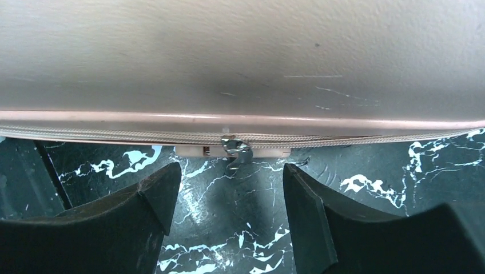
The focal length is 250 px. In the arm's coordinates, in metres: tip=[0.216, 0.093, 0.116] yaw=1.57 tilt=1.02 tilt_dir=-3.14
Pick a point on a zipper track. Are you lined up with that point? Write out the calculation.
Zipper track: pixel (259, 141)
Going straight down, the gripper lands at: (234, 171)
Gap right in the picture ~ 0.016 m
Gap up in the picture ~ 0.013 m
Picture right, in the arm's axes = (cos(yaw), sin(yaw)) = (cos(1.57), sin(1.57)) = (0.001, 1.000)
Picture up, in the arm's axes = (-sin(yaw), cos(yaw)) = (-1.000, 0.001)
Move = gap right * picture right + gap up * picture up = 0.016 * (0.001, 1.000) + 0.013 * (-1.000, 0.001) = (-0.013, 0.016) m
Target = tip + move = (0.216, 0.093) + (-0.013, 0.016) = (0.203, 0.109) m
Length of the move = sqrt((-0.013)**2 + 0.016**2) = 0.021 m
Lined up (within 0.02 m)? 0.021 >= 0.02, so no
